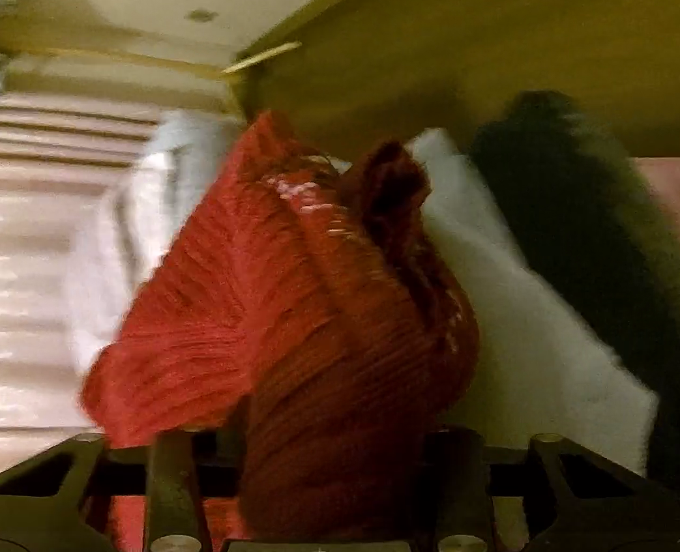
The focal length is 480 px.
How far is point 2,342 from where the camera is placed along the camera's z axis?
1381 millimetres

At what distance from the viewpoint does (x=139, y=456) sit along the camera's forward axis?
0.267 ft

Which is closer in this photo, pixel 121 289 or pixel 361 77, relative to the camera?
pixel 121 289

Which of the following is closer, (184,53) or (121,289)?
(121,289)

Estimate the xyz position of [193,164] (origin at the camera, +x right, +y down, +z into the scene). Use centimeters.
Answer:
(-18.2, -14.0, 57.7)

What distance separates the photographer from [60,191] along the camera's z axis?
146.2 centimetres

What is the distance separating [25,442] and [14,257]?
66.8cm

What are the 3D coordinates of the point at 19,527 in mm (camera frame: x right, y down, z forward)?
(-44, 35, 50)

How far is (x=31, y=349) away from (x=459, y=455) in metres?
1.76

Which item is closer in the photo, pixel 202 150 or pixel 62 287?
pixel 202 150

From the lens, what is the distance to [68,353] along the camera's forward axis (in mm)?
1509

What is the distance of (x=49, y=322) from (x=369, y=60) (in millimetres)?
1343

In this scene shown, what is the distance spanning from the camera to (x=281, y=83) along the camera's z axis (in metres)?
1.62

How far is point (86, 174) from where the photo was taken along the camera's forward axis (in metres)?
1.48

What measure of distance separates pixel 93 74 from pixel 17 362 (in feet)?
3.52

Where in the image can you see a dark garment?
[614, 257]

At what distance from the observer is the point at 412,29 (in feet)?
3.64

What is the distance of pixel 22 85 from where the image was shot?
1.34 meters
